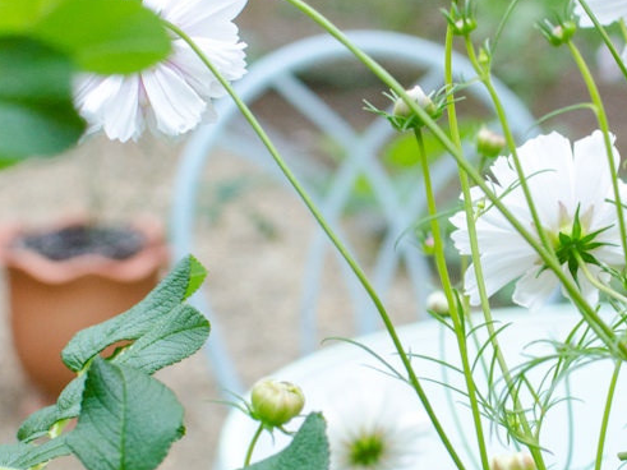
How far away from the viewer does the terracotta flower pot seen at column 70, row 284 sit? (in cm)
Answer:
199.6 centimeters
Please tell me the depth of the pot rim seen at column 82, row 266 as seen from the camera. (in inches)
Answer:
78.9 inches
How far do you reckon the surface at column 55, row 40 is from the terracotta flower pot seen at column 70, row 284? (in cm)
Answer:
139.3 centimeters
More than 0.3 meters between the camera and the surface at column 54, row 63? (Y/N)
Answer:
Y
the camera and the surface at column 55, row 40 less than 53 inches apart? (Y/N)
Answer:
Y
